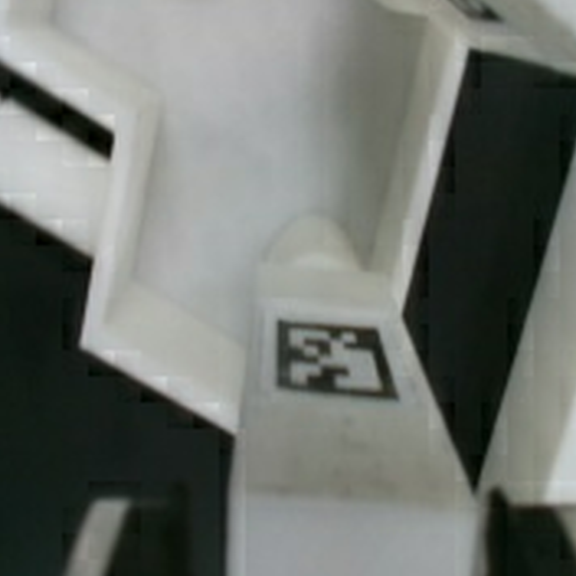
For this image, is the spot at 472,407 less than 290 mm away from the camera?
yep

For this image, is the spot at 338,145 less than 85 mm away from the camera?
nope

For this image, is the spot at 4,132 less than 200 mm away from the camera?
yep

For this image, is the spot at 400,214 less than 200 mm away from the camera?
yep

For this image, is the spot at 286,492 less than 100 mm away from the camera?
yep

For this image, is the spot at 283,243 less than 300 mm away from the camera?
yep

